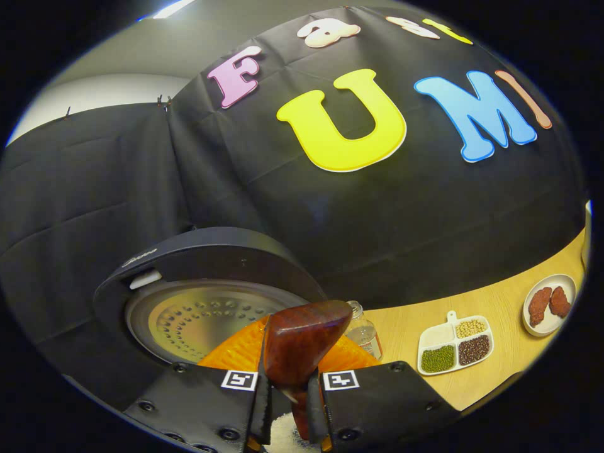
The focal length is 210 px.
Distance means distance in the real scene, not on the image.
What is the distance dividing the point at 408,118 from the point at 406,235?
35.1cm

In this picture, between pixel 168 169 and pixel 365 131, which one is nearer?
pixel 365 131

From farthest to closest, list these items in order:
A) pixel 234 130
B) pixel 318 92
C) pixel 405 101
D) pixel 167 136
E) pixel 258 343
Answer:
pixel 167 136
pixel 234 130
pixel 318 92
pixel 405 101
pixel 258 343

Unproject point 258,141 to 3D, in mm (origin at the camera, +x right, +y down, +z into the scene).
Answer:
(-134, -303, 573)

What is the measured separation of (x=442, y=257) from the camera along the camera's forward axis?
17.61 inches

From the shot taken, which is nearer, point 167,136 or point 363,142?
point 363,142

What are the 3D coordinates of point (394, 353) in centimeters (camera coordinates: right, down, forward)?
(21.2, 31.6, 32.7)

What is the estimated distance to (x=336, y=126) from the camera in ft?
1.55

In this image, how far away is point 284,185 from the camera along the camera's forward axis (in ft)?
1.87

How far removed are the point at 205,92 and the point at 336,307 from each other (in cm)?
96.9

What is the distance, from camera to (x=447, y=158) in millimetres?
389

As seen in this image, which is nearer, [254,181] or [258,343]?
[258,343]

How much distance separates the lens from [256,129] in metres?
0.57

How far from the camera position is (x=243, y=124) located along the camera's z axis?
0.58m

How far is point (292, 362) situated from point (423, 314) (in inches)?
20.24

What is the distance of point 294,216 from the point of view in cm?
57.9

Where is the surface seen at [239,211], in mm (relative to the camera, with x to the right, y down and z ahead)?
(-201, -55, 626)

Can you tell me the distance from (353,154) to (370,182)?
92 millimetres

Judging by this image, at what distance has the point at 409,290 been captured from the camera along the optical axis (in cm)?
50.4

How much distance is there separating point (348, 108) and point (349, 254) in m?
0.46

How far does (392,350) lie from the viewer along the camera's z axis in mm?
341

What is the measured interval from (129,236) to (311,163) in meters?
0.74

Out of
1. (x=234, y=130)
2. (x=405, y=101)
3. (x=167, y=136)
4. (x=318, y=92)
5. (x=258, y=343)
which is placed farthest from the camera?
(x=167, y=136)
